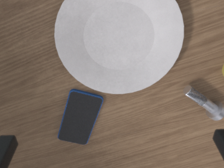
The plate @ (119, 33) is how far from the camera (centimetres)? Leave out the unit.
36.4
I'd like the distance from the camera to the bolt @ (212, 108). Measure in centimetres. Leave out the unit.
42.3
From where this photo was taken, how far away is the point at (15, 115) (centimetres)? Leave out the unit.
46.4
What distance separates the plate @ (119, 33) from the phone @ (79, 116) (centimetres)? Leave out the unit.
19.7
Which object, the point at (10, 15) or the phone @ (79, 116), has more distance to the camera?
phone @ (79, 116)
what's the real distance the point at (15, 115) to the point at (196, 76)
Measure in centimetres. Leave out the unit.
38.1
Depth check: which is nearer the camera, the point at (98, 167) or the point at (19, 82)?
point at (19, 82)
